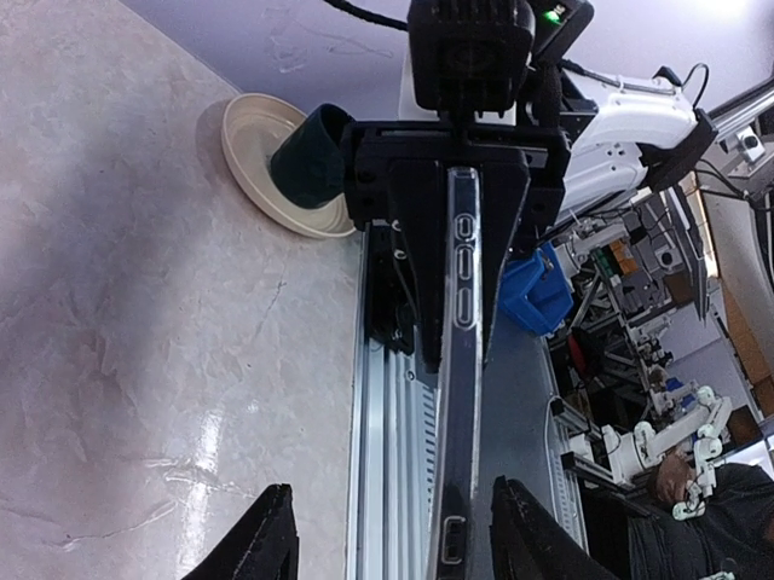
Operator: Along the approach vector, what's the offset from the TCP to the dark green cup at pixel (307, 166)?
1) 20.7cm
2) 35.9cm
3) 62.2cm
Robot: 2
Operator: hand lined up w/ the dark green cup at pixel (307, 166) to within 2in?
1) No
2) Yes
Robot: 1
